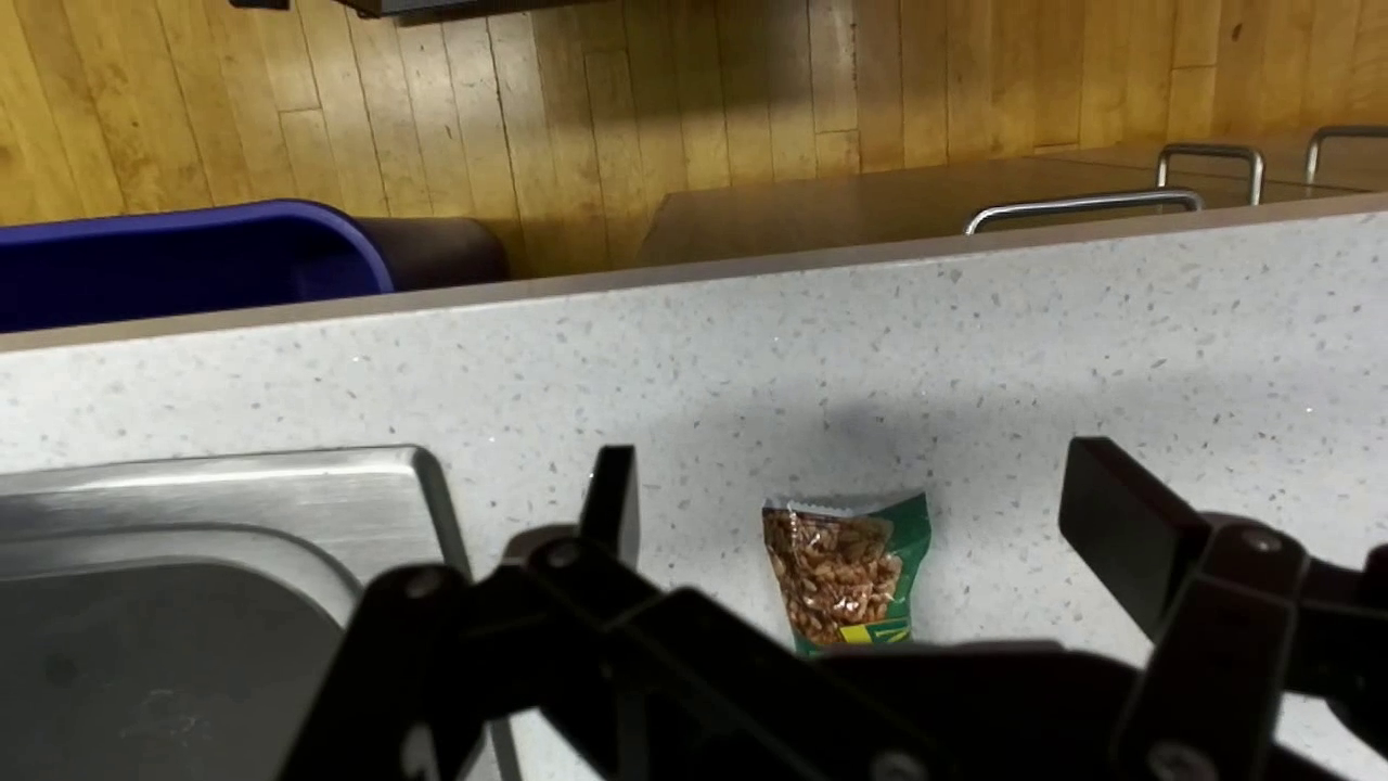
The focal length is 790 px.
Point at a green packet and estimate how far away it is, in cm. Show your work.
Pixel: (846, 549)
Edge pixels: (775, 577), (915, 572)
Size in pixels = √((915 - 775)² + (577 - 572)²) = 140 px
True size ≈ 4.5 cm
Depth = focal length · true size / size in pixels = 790 · 4.5 / 140 = 25.4 cm
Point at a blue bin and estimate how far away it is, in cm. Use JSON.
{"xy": [262, 253], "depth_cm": 65.9}
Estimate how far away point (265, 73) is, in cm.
103.4
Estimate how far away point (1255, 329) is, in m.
0.246
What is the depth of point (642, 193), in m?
1.088
